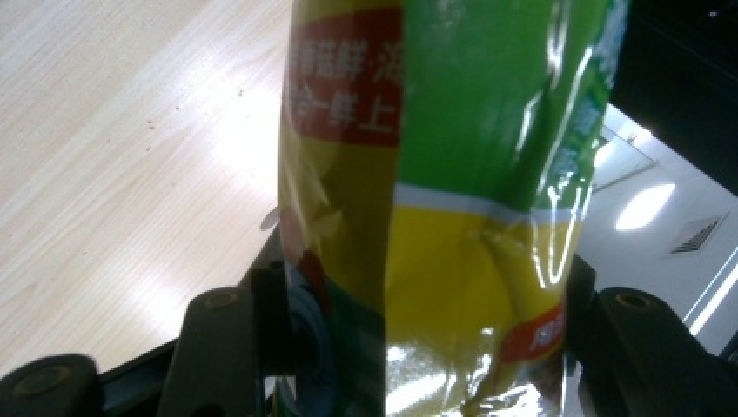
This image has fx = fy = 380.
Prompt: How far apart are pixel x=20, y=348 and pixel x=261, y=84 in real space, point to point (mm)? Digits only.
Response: 329

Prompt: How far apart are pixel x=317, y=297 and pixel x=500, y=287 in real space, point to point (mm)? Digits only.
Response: 30

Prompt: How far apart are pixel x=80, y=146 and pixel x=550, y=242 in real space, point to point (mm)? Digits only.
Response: 271

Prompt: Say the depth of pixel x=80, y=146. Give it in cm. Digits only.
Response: 23.1

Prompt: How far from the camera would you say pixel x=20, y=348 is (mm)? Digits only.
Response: 346

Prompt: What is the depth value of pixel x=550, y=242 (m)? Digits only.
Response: 0.061

